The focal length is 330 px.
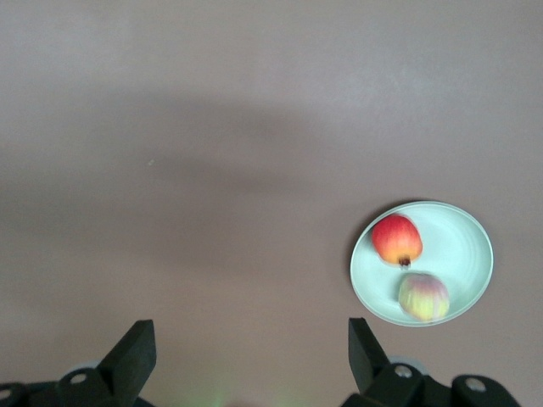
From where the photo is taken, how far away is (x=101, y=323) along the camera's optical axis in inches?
27.20

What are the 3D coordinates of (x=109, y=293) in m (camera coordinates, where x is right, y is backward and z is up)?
(-0.335, -0.664, -0.181)

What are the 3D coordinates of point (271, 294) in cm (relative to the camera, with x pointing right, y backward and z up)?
(-0.5, -61.4, -16.8)

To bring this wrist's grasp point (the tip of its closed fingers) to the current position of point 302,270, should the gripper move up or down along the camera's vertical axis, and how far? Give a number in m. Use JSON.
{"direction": "down", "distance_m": 0.057}

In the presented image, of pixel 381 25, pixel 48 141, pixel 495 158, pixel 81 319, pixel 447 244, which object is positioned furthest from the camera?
pixel 81 319

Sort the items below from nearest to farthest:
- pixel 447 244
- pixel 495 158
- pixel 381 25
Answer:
1. pixel 381 25
2. pixel 495 158
3. pixel 447 244

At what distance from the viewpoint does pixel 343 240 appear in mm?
564

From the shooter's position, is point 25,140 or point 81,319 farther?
point 81,319

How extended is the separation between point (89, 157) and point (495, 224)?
693 mm

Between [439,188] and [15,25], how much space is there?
2.382ft

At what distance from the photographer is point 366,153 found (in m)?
0.515

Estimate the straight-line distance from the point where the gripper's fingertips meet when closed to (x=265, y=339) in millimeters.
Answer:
525

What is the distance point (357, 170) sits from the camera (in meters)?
0.525

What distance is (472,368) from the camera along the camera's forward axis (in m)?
0.605

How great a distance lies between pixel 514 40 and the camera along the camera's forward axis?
44.3 cm

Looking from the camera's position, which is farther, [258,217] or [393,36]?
[258,217]

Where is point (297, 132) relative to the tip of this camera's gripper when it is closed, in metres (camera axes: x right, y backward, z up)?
(0.048, -0.355, 0.174)

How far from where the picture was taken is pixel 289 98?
505mm

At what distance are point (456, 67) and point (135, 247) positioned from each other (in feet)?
2.007

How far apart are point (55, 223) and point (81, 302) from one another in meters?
0.177

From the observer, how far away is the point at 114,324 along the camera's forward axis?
687 millimetres

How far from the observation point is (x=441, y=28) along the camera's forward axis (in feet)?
1.476

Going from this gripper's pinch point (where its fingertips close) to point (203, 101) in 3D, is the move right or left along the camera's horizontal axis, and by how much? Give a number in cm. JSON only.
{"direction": "left", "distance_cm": 10.2}

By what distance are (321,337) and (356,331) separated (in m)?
0.538

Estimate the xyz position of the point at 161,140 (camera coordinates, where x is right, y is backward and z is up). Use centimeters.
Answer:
(-18.9, -55.2, 10.9)

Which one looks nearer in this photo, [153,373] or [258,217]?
[258,217]

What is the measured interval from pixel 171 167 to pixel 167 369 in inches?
17.59
